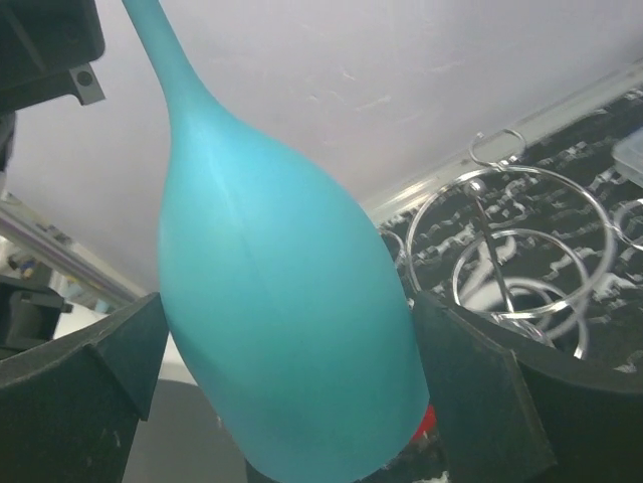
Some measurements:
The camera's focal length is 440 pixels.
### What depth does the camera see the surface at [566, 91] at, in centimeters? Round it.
77cm

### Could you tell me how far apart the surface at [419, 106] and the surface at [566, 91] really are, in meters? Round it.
0.27m

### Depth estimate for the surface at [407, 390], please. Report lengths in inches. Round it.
5in

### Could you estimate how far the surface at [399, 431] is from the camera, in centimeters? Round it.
14cm

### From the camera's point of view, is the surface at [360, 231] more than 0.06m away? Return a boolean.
true

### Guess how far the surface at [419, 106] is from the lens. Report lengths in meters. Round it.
0.72m

